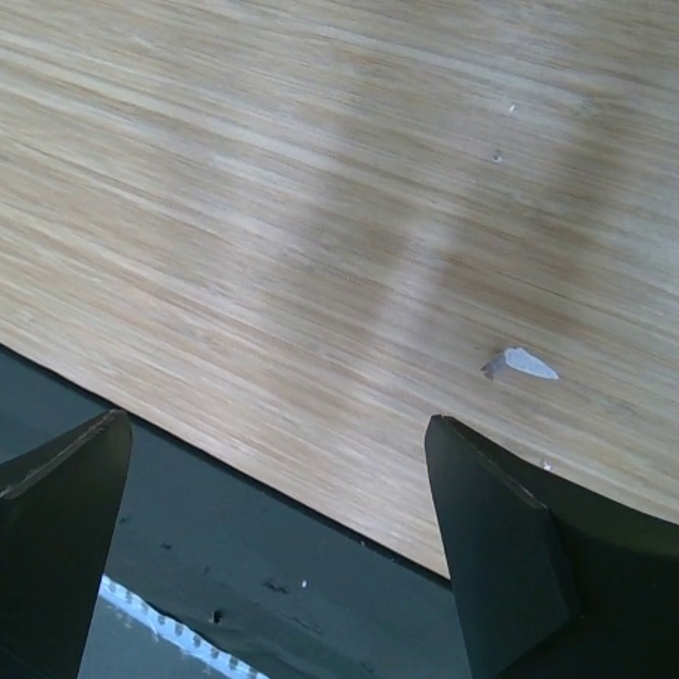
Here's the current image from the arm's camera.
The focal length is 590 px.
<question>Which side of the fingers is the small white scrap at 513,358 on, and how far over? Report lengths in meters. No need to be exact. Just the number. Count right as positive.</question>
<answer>0.07</answer>
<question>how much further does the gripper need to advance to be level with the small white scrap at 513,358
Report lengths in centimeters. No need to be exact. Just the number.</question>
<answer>3</answer>
